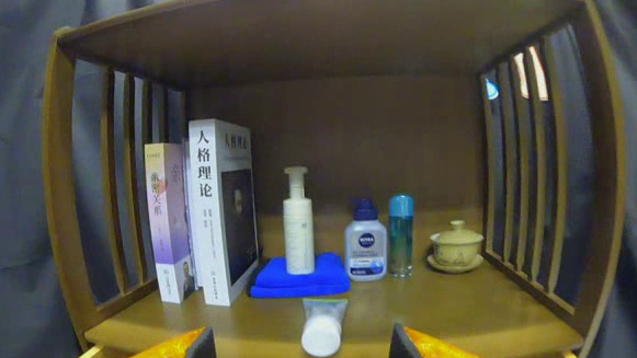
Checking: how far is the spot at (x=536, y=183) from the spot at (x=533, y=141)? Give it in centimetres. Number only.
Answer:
6.0
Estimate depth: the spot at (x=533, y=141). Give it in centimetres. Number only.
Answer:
39.6
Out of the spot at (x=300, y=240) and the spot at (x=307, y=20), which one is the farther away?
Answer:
spot at (x=300, y=240)
